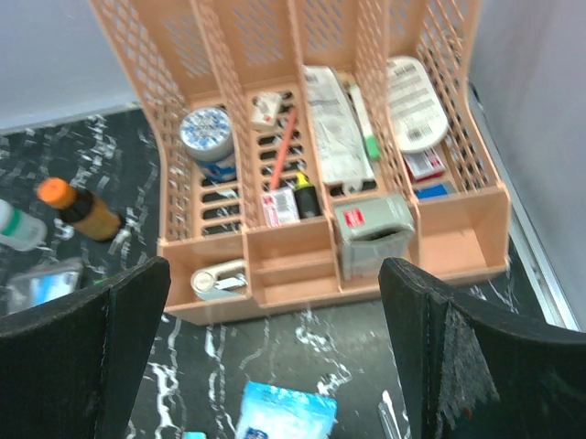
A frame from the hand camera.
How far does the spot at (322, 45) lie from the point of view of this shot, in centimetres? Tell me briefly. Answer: It's roughly 45.4 centimeters from the lens.
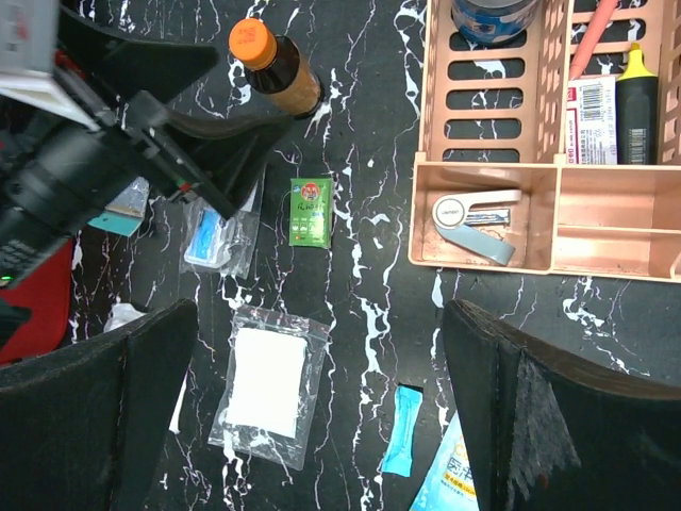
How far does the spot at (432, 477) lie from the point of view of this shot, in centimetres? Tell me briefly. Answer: It's roughly 33.5 centimeters from the lens.
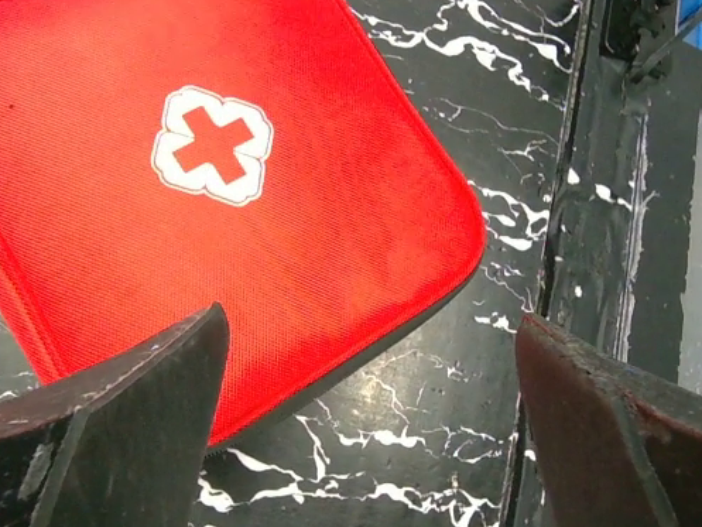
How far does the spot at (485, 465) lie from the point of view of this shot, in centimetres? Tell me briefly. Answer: It's roughly 37.5 centimeters from the lens.
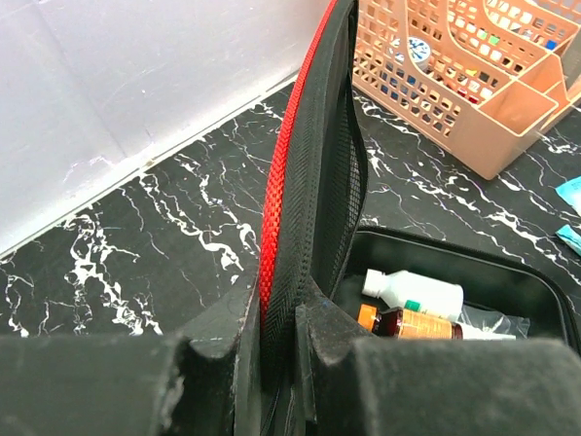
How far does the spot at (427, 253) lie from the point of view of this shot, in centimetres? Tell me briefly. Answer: It's roughly 39.4 centimeters from the lens.
